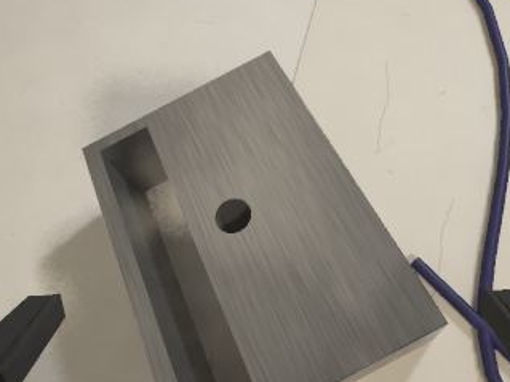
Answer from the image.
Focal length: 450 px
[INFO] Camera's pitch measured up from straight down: 28 deg
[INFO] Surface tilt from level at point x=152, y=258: 90 deg
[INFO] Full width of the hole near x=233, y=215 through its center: 1.5 cm
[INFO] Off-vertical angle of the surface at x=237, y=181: 90 deg
